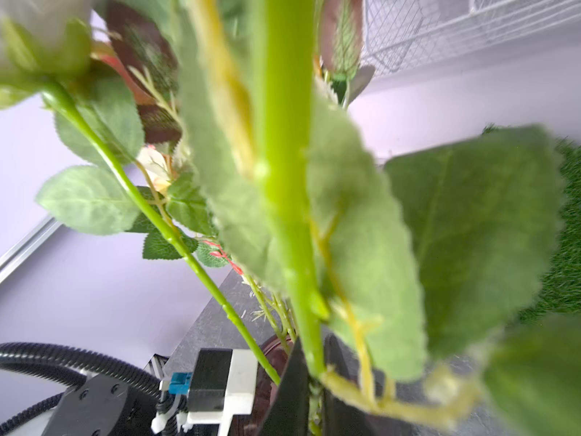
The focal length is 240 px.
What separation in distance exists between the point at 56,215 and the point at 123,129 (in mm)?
51

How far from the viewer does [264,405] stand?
0.206 meters

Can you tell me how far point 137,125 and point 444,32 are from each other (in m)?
0.454

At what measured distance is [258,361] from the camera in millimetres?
196

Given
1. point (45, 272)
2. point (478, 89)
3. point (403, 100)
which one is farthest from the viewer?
point (45, 272)

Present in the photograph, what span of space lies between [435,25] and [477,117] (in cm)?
16.6

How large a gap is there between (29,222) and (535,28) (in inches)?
35.47

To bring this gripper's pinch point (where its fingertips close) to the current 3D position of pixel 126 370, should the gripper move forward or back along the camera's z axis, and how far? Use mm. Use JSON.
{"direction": "forward", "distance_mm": 91}

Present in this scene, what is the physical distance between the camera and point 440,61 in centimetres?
38.9

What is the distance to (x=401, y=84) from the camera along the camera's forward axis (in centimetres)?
46.0

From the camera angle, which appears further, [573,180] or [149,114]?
[573,180]

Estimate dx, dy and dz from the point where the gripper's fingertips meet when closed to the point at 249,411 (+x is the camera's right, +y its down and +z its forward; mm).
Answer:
(-37, 79, 83)

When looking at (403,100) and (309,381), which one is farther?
(403,100)

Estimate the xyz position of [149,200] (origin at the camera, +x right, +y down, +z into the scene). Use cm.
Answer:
(-7.6, -0.9, 14.0)

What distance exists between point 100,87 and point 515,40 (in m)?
0.476

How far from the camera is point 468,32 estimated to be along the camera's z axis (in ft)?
1.105

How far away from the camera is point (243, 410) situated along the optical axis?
0.179 metres

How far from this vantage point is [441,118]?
456mm

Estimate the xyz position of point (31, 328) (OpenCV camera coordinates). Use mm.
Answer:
(-533, 214, 559)

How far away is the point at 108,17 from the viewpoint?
3.90 inches

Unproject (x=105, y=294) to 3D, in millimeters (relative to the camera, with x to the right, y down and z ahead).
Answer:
(-432, 167, 617)

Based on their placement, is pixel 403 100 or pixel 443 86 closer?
pixel 443 86

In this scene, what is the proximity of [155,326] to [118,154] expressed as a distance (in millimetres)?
704

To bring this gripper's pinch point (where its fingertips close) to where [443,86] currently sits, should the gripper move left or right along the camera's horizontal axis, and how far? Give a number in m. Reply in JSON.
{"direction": "right", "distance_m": 0.267}

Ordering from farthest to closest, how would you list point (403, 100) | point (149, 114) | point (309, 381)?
point (403, 100) → point (149, 114) → point (309, 381)

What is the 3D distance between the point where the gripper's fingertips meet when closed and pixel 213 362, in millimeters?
124

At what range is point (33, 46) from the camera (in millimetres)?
91
